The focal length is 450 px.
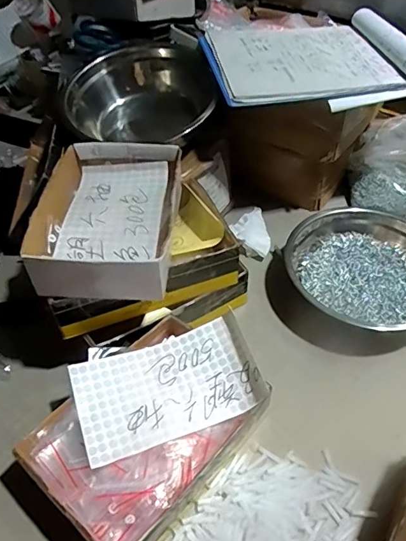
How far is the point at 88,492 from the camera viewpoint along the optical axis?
478 millimetres

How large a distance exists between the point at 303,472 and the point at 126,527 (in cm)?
20.9

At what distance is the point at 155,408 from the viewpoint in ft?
1.715

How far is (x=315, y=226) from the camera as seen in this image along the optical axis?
2.413ft

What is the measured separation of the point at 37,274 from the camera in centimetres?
51.3

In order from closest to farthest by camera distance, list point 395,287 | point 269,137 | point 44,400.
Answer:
point 44,400
point 395,287
point 269,137

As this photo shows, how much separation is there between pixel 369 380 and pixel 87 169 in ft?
1.626

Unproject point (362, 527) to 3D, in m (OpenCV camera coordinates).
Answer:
(0.176, 0.284, 0.485)

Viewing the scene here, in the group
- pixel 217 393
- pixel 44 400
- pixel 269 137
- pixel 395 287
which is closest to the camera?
pixel 217 393

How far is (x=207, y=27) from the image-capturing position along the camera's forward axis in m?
0.762

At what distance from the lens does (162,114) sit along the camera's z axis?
30.95 inches

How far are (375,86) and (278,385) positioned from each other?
452 millimetres

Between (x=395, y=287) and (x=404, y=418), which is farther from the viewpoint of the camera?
(x=395, y=287)

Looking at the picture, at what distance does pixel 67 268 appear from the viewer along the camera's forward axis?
20.90 inches

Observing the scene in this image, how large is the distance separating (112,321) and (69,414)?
124mm

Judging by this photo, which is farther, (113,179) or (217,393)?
(113,179)

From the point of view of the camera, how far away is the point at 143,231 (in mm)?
563

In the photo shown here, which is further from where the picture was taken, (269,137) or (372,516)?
(269,137)

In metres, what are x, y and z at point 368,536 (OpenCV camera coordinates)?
(0.179, 0.289, 0.478)

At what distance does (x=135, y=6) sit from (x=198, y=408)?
0.736 meters

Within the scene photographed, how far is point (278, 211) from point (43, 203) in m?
0.454

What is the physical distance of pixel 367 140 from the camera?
0.840 meters

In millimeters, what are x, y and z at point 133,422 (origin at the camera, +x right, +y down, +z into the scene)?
(-78, 173, 510)
